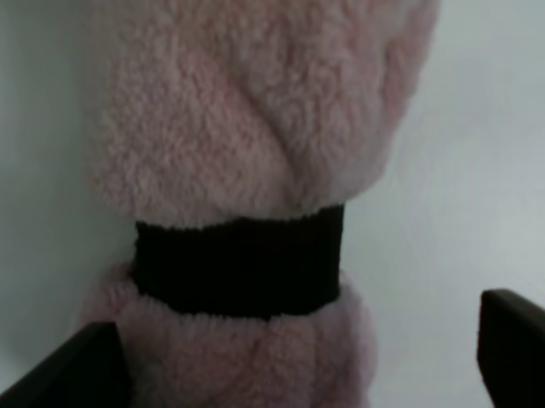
From the camera's point of view, is the towel at pixel (x=246, y=153) more than 40 millimeters away? True or false? true
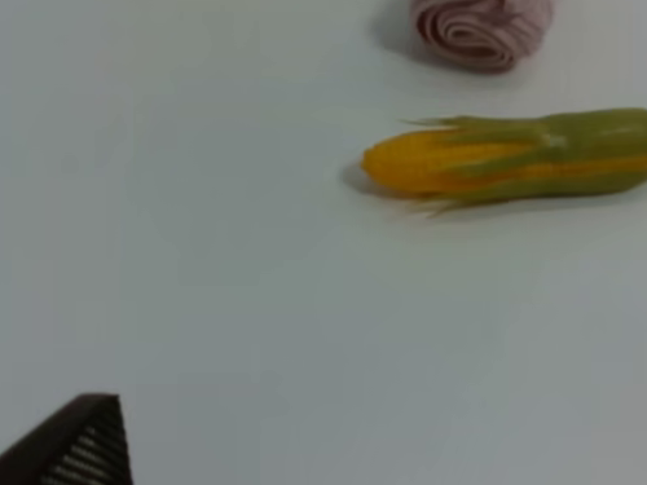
From the camera's point of view, is the pink rolled towel at pixel (x=485, y=7) more than 600 millimeters away? True or false? false
